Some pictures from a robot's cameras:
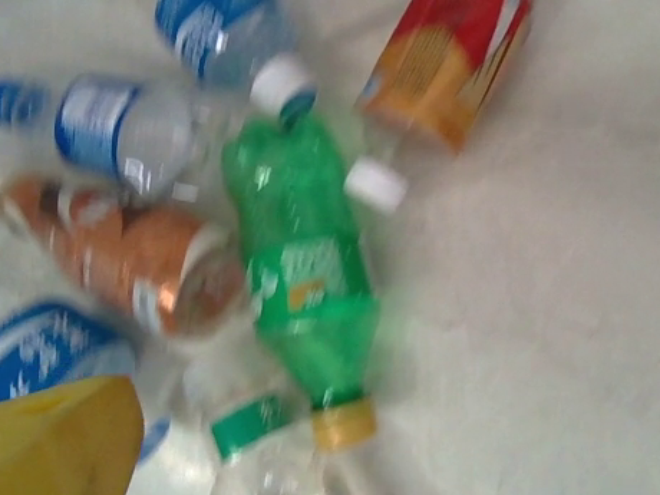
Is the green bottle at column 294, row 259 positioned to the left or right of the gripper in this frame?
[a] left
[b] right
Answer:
a
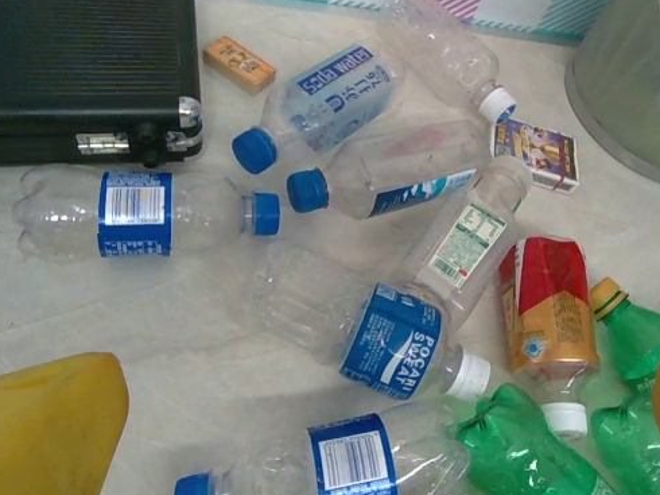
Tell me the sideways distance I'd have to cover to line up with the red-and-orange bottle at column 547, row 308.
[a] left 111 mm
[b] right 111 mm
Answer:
b
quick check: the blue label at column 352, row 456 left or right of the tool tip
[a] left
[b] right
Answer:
a
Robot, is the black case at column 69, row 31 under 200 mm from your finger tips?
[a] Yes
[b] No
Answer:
b
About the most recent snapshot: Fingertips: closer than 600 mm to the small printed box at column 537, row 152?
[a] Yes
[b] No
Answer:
a
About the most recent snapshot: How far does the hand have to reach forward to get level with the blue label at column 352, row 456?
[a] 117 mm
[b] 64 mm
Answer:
a
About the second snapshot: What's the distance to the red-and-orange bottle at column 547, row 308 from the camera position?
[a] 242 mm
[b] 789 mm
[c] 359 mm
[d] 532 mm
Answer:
c
